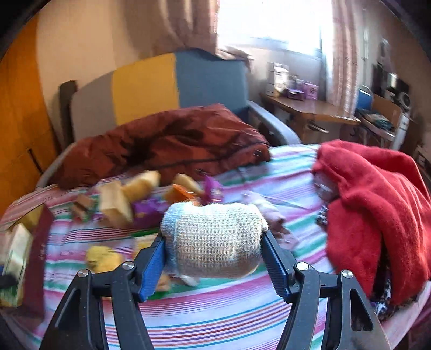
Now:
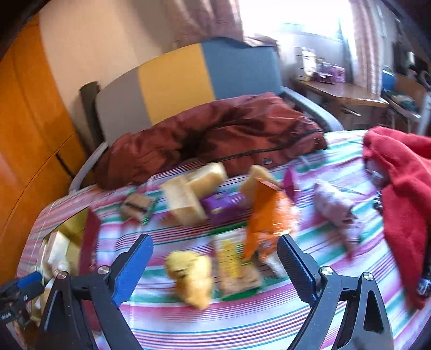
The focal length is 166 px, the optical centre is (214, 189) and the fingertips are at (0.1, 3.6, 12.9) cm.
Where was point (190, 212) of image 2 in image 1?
[118, 214]
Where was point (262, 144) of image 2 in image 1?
[199, 154]
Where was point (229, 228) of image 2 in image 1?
[149, 232]
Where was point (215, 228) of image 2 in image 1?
[140, 231]
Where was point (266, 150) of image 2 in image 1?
[203, 161]
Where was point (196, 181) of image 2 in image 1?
[128, 186]
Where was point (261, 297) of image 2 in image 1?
[168, 302]
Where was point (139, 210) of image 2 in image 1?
[83, 209]
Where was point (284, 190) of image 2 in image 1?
[201, 198]
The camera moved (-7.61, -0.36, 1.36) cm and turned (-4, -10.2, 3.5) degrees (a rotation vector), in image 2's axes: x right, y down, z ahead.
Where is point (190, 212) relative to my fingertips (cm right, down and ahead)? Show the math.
Same point in image 1: (118, 214)
Lens distortion: too large to triangulate
Estimated depth ≈ 24.7 cm
Right of the camera = (x - centre x) × depth / focal length = (190 - 214) × 24.7 / 166 = -3.6 cm
Down from the camera = (y - centre y) × depth / focal length = (212 - 189) × 24.7 / 166 = 3.4 cm
Offset = (right, down, depth) - fingertips = (-3.6, 3.4, 24.7) - (0.1, 3.6, 12.9) = (-3.7, -0.2, 11.8) cm
If I closed now, would that point be between the fingertips? no
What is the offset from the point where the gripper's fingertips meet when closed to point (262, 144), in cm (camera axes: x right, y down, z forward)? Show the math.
Same point in image 1: (199, 154)
Lens distortion: too large to triangulate
Estimated depth ≈ 33.4 cm
Right of the camera ≈ 10.2 cm
Down from the camera ≈ -9.5 cm
Offset = (right, down, depth) - fingertips = (10.2, -9.5, 33.4) - (0.1, 3.6, 12.9) = (10.1, -13.1, 20.5) cm
If I closed now, would that point be between the fingertips? no
